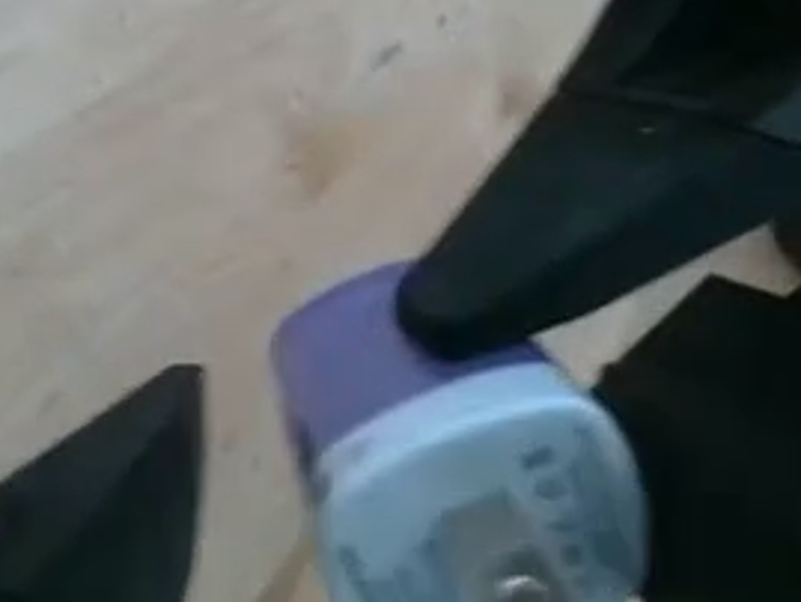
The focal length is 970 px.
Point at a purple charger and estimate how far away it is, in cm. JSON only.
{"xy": [454, 508], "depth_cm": 8.5}
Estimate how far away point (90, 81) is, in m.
0.19
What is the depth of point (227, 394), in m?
0.19
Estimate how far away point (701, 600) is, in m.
0.08
